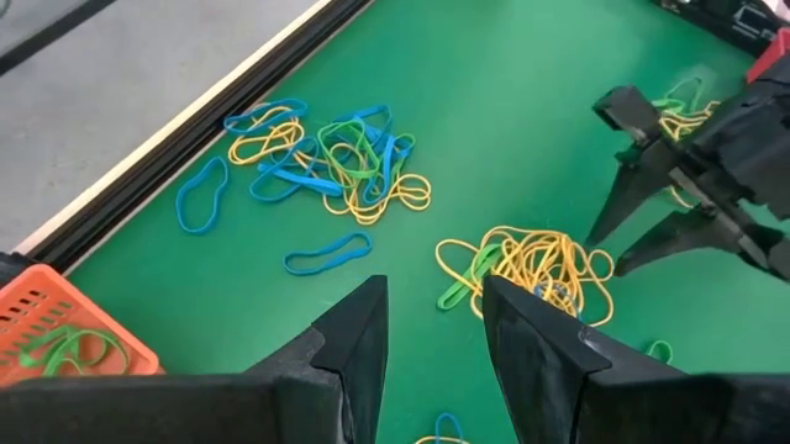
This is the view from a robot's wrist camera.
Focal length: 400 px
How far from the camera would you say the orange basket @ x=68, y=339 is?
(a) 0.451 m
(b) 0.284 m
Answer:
b
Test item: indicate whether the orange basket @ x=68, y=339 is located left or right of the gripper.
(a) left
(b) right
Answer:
a
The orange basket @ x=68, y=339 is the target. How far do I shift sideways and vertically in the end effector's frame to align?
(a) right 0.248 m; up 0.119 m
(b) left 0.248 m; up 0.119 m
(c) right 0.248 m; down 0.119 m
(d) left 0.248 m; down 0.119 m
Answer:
d
